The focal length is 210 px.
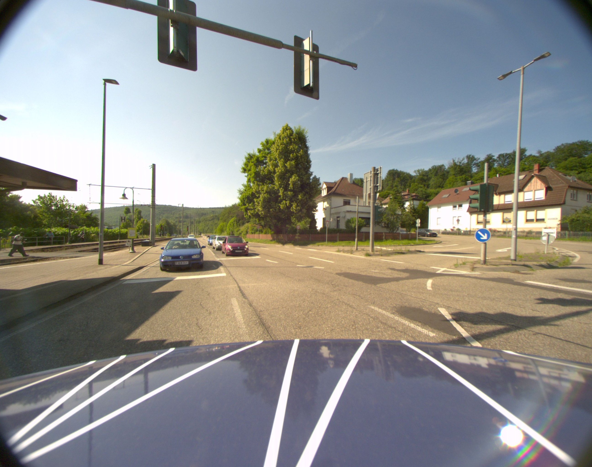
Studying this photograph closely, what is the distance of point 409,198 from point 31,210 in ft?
271

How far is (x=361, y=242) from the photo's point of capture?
999 inches

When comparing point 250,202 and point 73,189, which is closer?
point 73,189

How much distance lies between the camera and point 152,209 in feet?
89.2

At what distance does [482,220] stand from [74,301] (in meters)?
51.8

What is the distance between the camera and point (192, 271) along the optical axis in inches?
374

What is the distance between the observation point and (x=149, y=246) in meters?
25.0

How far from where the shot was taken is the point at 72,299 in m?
5.23

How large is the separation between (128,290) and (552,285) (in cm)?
1337

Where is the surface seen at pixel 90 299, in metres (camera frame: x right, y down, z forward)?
(-5.55, 1.70, 5.58)

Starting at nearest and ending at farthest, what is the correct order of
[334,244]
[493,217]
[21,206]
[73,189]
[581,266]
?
1. [73,189]
2. [581,266]
3. [334,244]
4. [21,206]
5. [493,217]

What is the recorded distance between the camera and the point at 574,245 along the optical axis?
21382 millimetres

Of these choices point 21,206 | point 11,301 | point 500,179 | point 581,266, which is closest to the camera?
point 11,301

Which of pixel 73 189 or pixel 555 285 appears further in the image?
pixel 73 189

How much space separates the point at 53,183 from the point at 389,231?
34.6 metres

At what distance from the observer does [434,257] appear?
14.1 metres

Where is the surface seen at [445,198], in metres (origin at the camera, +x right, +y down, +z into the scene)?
(32.92, -8.28, 46.00)

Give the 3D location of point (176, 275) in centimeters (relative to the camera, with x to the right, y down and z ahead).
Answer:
(-507, 167, 877)

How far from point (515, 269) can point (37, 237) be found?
4371 cm

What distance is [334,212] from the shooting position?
113 ft

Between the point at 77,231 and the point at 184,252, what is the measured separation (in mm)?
40626

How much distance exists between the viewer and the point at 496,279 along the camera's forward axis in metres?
7.43

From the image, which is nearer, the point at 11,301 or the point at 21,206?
the point at 11,301
